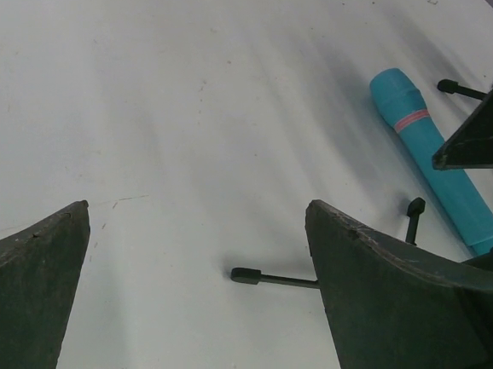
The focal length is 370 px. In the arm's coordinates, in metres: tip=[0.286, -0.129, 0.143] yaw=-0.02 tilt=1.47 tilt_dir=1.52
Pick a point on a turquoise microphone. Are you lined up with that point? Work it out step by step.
Turquoise microphone: pixel (398, 100)
Going straight down, the gripper lands at: (155, 296)
Offset right in the image ≈ 0.245 m
Offset up in the image ≈ 0.209 m
Image right, in the arm's axes = (cos(yaw), sin(yaw)) = (cos(-0.02), sin(-0.02)) = (1.000, -0.020)
Image up, in the arm's axes = (-sin(yaw), cos(yaw)) = (0.020, 1.000)
Move = offset right × image right + offset up × image up = 0.245 × (1.000, -0.020) + 0.209 × (0.020, 1.000) = (0.249, 0.204) m
Target = tip + move = (0.286, -0.129) + (0.249, 0.204) = (0.535, 0.075) m
Length of the move = √(0.249² + 0.204²) = 0.322 m
Lined up (within 0.02 m)? 0.322 ≥ 0.02, so no
